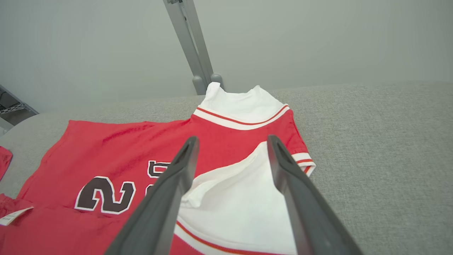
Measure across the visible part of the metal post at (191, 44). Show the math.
True size ≈ 7.6 cm
Edges: (182, 48), (204, 40)
Apparent size = √((204 - 182)² + (48 - 40)²) = 23 px
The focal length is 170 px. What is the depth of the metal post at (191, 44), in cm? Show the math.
Depth = focal length · true size / apparent size = 170 · 7.6 / 23 = 56.2 cm
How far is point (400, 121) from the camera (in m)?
0.227
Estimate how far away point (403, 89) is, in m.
0.272
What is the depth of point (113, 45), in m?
0.570
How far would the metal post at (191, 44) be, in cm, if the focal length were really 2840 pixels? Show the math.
Depth = focal length · true size / apparent size = 2840 · 7.6 / 23 = 938.4 cm
